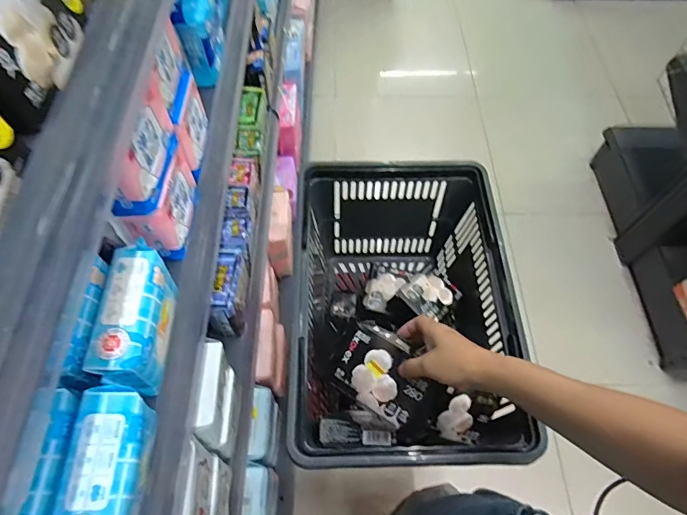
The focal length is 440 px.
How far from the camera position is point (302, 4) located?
1466mm

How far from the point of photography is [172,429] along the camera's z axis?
425 mm

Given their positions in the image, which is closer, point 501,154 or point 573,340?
point 573,340

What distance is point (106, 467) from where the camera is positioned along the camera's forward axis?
0.313 meters

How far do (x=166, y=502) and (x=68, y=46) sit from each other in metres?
0.379

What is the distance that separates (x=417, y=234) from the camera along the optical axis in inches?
34.37

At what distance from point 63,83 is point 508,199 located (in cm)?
147.1

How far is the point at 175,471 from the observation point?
42.5cm

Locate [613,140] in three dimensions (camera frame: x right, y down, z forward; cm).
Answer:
(87.9, -37.9, 142.9)

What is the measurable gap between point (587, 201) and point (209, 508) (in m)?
1.420

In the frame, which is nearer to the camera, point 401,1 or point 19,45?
point 19,45

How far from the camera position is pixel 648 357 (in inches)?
48.03

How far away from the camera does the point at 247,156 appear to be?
85.2 cm

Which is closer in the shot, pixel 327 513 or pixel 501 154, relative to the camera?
pixel 327 513

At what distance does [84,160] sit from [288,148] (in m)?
1.017

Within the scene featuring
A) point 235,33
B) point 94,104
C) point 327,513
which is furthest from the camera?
point 327,513

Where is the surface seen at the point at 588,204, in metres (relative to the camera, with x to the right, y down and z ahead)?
(0.811, -0.176, 1.455)

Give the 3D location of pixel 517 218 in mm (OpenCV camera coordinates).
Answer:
(598, -135, 1510)

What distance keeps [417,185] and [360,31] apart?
153.8 cm

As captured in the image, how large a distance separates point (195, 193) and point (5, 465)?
357 mm

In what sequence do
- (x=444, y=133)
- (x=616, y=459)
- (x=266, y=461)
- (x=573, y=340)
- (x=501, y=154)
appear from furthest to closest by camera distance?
(x=444, y=133) → (x=501, y=154) → (x=573, y=340) → (x=266, y=461) → (x=616, y=459)

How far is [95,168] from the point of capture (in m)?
0.289

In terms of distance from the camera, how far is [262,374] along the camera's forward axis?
0.906 m
